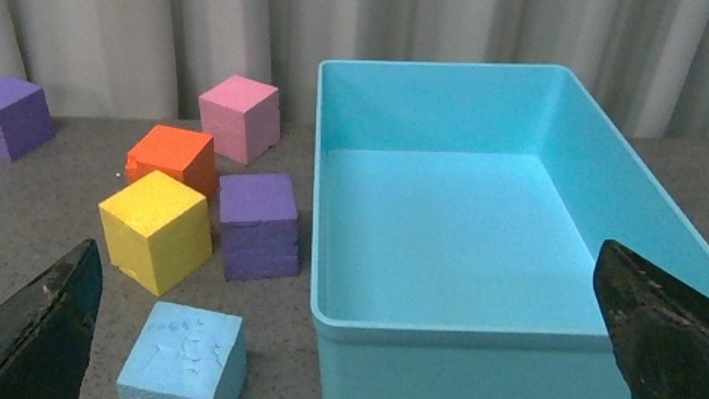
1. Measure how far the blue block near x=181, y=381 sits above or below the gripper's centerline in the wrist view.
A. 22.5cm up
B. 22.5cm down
B. 22.5cm down
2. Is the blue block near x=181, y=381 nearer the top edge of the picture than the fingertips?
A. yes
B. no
B. no
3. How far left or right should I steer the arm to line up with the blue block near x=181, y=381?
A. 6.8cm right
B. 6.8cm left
B. 6.8cm left
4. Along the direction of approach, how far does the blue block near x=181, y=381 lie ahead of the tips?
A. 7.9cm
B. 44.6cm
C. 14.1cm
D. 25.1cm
C. 14.1cm
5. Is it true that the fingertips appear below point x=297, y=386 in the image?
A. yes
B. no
B. no
